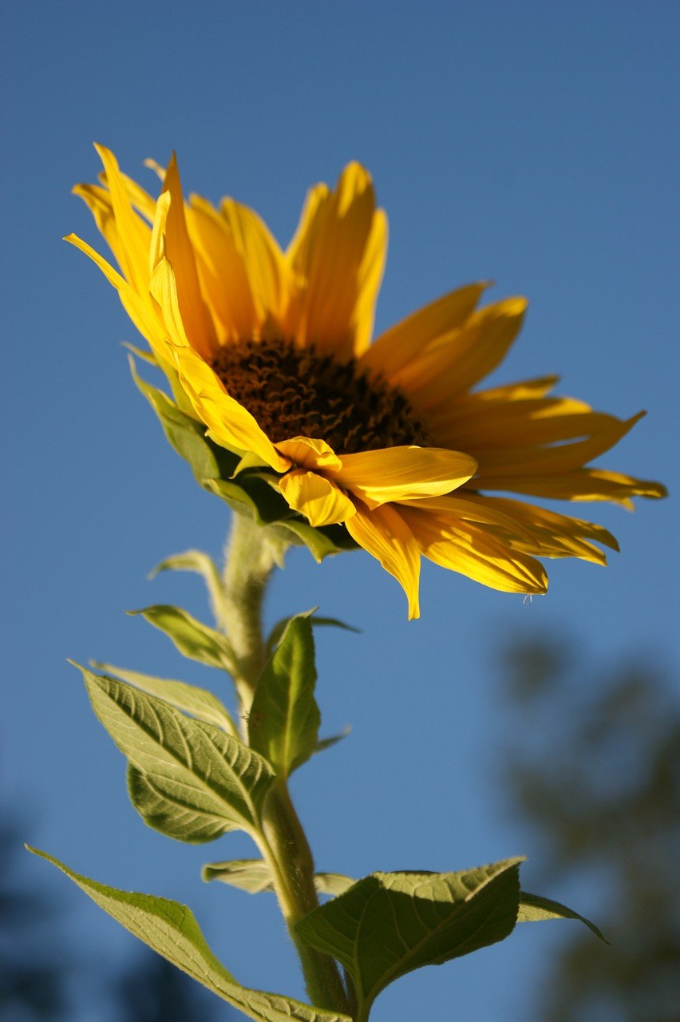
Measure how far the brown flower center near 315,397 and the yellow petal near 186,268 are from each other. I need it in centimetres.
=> ~4.7 cm
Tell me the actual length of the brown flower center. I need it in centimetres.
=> ~5.7 cm
